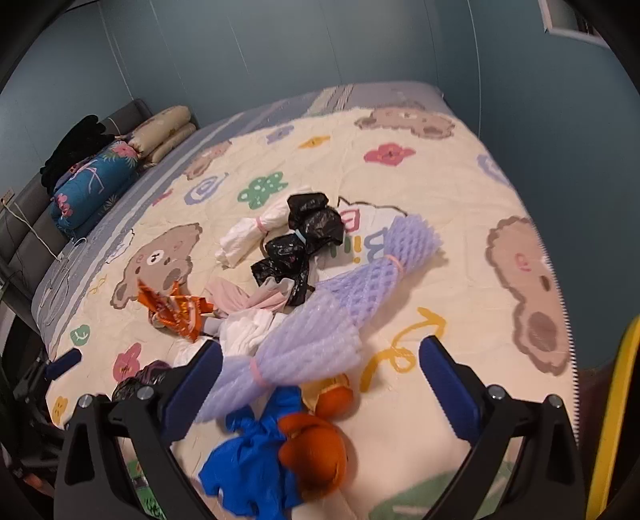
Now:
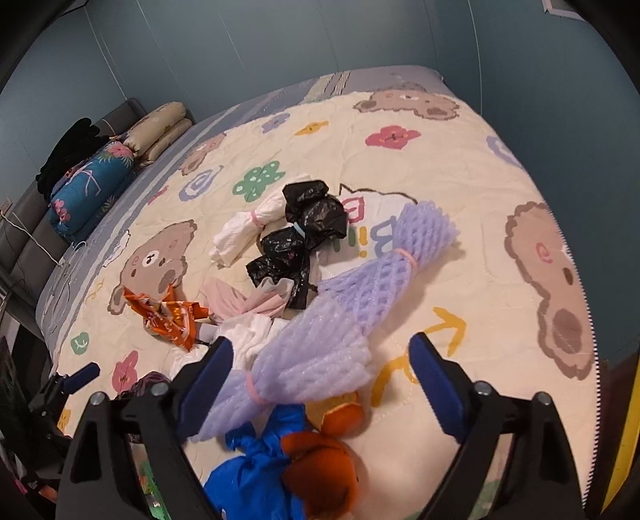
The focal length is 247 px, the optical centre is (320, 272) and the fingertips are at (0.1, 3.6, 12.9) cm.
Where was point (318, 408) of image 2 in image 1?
[313, 388]
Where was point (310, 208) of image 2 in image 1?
[311, 217]
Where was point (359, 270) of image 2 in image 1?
[352, 273]
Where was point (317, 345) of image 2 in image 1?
[315, 333]
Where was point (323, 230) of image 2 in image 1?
[322, 237]
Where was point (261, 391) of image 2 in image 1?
[264, 373]
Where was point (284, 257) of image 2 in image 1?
[286, 259]
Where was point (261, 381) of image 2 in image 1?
[264, 364]
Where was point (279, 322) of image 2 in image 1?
[279, 316]
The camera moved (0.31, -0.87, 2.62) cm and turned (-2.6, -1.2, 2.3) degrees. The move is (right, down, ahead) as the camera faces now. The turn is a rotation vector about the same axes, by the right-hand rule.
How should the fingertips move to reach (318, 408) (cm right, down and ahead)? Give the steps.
In image 1: (313, 388)
Lens distortion: too large to triangulate
Depth by eye ~ 13.9 cm
Right of the camera ~ -0.1 cm
Down from the camera ~ 8.6 cm
From the fingertips = (right, down, depth) - fingertips = (-0.1, 8.6, 13.9) - (0.1, 3.6, 12.9) = (-0.2, 5.0, 1.0) cm
Would the fingertips close on that exact spot? no
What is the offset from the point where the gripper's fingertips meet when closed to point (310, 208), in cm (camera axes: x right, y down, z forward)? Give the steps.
In image 1: (311, 217)
Lens distortion: small
Without the rotation = (311, 217) rotated by (2.6, 1.2, -2.3) degrees = (314, 205)
Disparity in x = 314 - 310 = 4 px, too small to triangulate
Depth by eye ~ 22.7 cm
Right of the camera = (x - centre x) * depth / focal length = (310 - 320) * 22.7 / 247 = -0.9 cm
Down from the camera = (y - centre y) * depth / focal length = (208 - 272) * 22.7 / 247 = -5.9 cm
From the fingertips = (right, down, depth) - fingertips = (-0.9, -5.9, 22.7) - (0.1, 3.6, 12.9) = (-1.0, -9.5, 9.8) cm
Would the fingertips close on that exact spot? no
